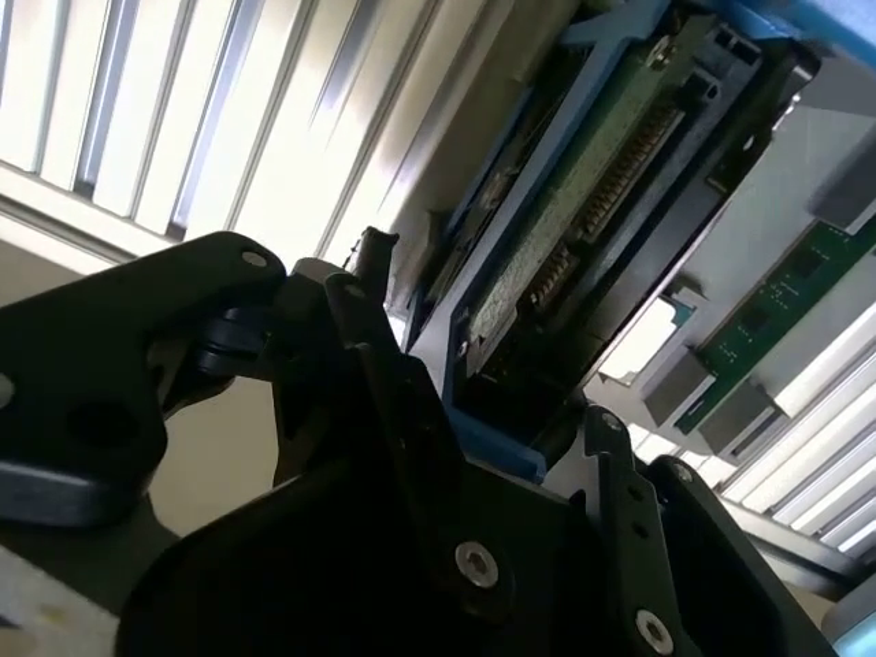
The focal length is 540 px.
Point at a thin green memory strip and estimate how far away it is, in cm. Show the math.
Position in the image: (826, 252)
Edges: (749, 295), (786, 332)
Apparent size = √((786 − 749)² + (332 − 295)²) = 52 px
Actual size ≈ 2.2 cm
Depth = focal length × actual size / apparent size = 540 × 2.2 / 52 = 22.8 cm
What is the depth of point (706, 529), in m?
0.098
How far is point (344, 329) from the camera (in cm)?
10.2
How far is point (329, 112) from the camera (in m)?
0.216
